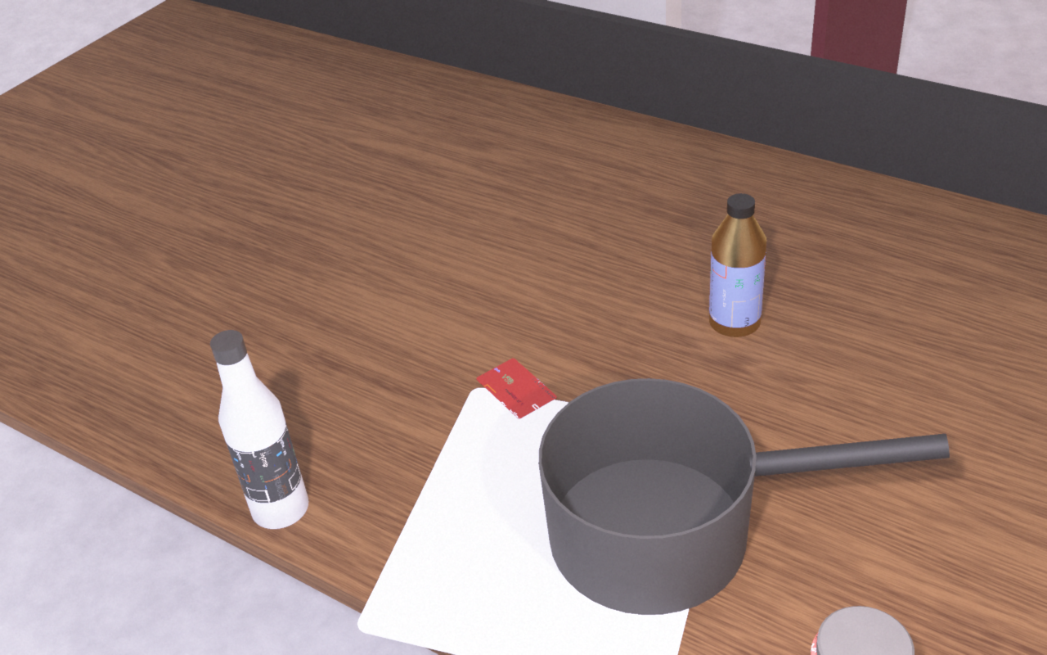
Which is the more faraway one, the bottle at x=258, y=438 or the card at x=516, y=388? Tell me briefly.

Looks like the card.

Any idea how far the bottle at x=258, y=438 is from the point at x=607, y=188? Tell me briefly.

About 0.69 meters.

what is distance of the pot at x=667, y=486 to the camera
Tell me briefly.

It's 1.20 meters away.

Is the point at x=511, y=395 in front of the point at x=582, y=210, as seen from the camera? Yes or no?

yes

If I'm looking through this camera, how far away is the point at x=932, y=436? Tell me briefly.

Roughly 1.04 meters.

